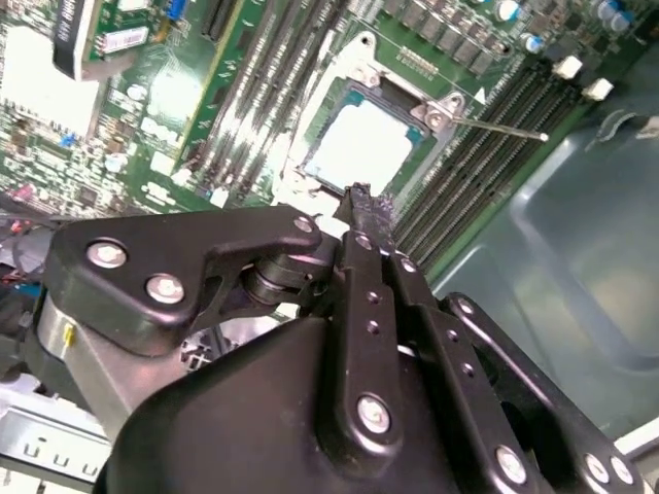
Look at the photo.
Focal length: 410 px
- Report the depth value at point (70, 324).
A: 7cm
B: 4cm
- A: 7cm
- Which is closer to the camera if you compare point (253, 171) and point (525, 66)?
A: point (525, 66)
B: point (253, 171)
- A: point (525, 66)
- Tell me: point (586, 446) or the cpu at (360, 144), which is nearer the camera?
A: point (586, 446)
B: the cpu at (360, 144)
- A: point (586, 446)
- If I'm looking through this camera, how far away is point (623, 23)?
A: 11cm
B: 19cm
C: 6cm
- B: 19cm
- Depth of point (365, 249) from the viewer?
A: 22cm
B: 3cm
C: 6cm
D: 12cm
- D: 12cm
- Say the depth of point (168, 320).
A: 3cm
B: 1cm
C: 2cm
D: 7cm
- D: 7cm
